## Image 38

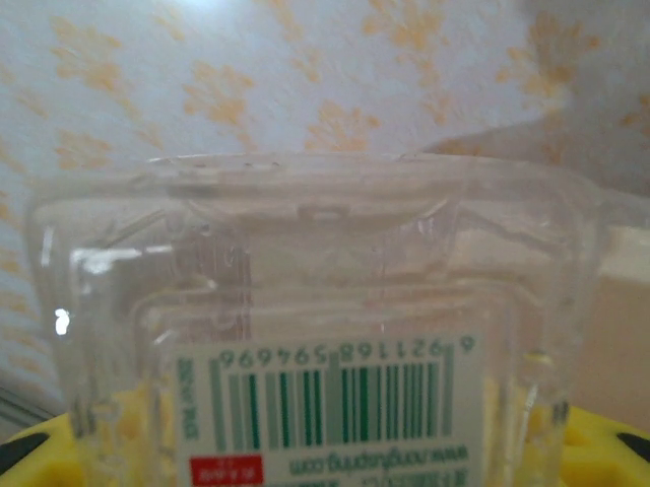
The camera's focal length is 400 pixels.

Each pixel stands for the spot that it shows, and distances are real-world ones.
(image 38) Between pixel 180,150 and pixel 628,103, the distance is 32.8 cm.
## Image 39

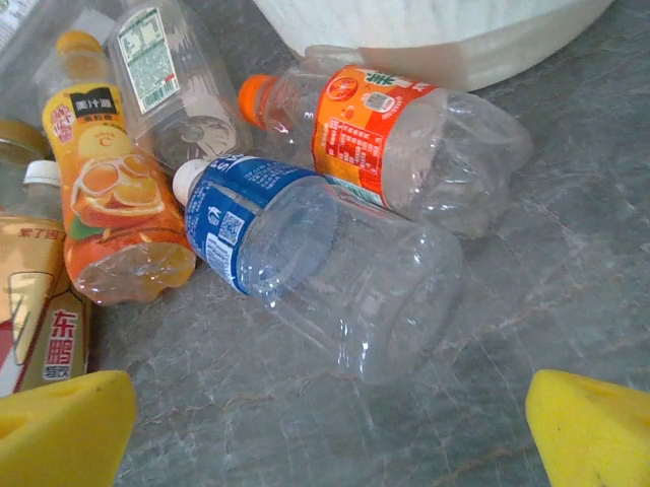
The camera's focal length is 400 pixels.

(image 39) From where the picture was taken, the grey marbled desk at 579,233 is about 17.6 cm away.
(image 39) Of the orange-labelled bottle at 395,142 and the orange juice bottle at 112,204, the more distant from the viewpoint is the orange juice bottle.
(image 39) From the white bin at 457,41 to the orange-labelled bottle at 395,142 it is 5.3 cm.
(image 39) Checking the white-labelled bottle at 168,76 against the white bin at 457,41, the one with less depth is the white bin.
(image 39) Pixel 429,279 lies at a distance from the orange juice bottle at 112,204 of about 16.2 cm.
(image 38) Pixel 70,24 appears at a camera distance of 26.6 cm.
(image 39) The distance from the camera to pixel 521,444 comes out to 16.1 cm.
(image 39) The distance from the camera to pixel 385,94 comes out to 16.7 cm.
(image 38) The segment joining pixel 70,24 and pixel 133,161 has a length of 10.7 cm.
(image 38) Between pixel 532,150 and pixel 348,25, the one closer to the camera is pixel 348,25.
